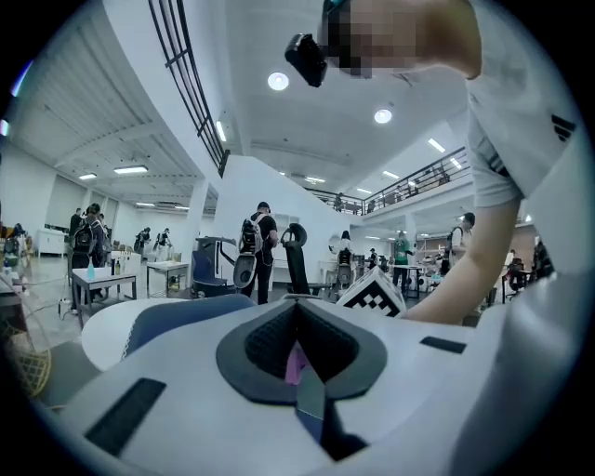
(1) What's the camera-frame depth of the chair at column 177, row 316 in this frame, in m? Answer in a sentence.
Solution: The depth of the chair at column 177, row 316 is 0.17 metres.
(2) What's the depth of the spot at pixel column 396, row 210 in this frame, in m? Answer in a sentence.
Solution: The depth of the spot at pixel column 396, row 210 is 3.76 metres.
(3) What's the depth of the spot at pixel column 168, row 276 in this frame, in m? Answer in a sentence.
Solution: The depth of the spot at pixel column 168, row 276 is 1.52 metres.
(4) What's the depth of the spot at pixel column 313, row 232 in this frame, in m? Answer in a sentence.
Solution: The depth of the spot at pixel column 313, row 232 is 3.40 metres.
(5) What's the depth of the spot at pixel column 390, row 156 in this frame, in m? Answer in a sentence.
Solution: The depth of the spot at pixel column 390, row 156 is 4.62 metres.
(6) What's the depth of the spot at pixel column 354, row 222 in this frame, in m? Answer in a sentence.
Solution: The depth of the spot at pixel column 354, row 222 is 5.14 metres.
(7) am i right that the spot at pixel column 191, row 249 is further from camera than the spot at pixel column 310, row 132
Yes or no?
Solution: no
